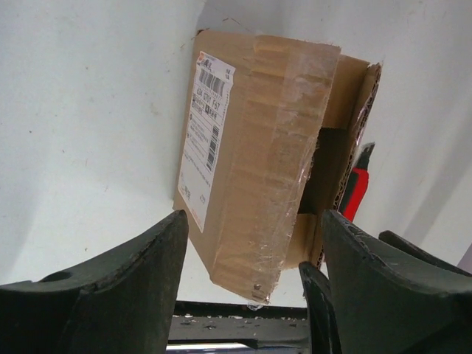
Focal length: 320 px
Is the white printed label more than 1.3cm from where the gripper's forward line would pass? Answer yes or no.
Answer: Yes.
Tell me if the gripper is on the right or left side of the small brown cardboard express box at x=282, y=94 as shown in the photo.
Answer: left
